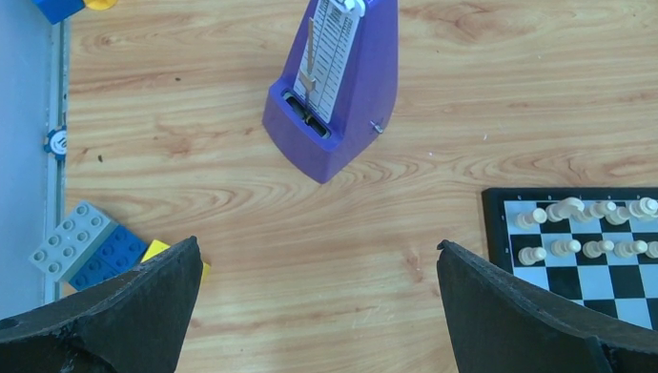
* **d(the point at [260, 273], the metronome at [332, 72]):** 0.193 meters.
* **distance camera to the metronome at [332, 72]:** 0.297 meters.
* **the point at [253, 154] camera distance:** 0.411 meters.
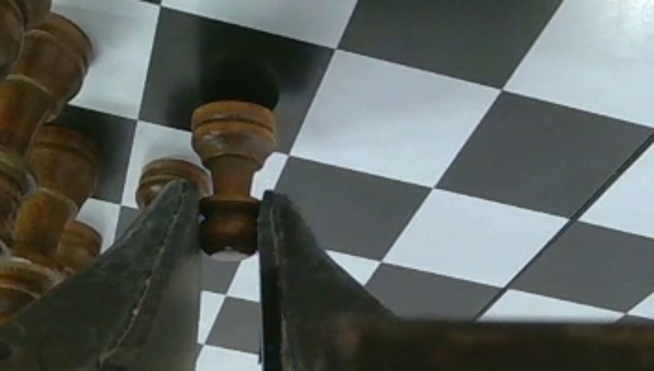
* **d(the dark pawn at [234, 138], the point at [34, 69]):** 0.037 meters.
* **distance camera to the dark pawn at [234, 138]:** 0.143 meters.
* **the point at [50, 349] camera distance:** 0.074 meters.
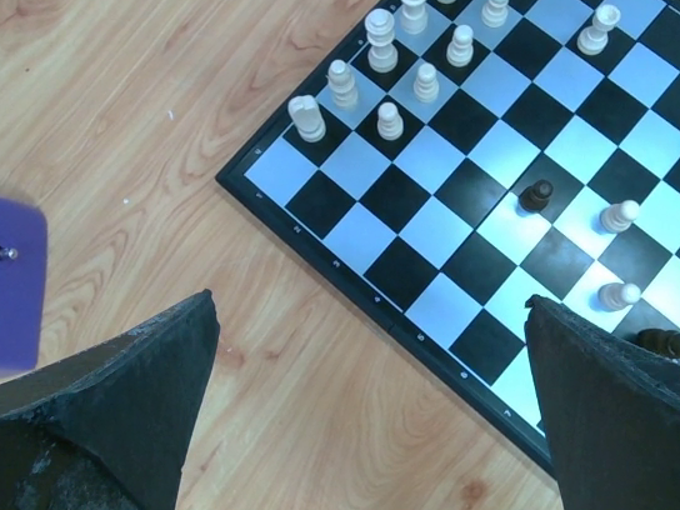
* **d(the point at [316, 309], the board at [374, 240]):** 0.056 meters.
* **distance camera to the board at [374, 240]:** 0.320 meters.
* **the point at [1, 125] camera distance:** 0.379 meters.
